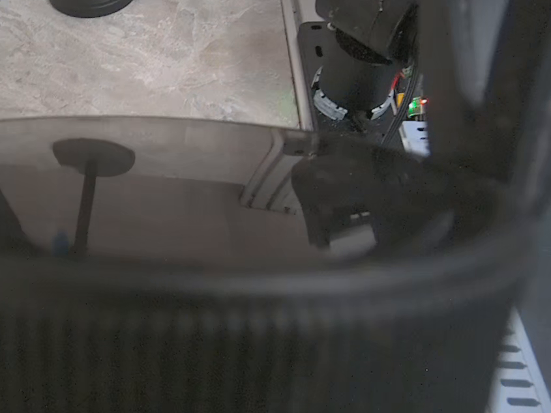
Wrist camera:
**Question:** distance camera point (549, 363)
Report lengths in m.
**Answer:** The camera sees point (549, 363) at a depth of 0.359 m.

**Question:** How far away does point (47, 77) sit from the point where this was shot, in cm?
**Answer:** Along the camera's viewing axis, point (47, 77) is 41.3 cm out.

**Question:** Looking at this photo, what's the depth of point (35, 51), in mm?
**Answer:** Point (35, 51) appears at a camera distance of 429 mm.

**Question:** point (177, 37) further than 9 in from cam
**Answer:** yes

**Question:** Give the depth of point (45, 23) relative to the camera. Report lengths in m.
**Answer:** In this image, the depth of point (45, 23) is roughly 0.453 m.

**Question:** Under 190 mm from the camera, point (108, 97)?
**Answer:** no

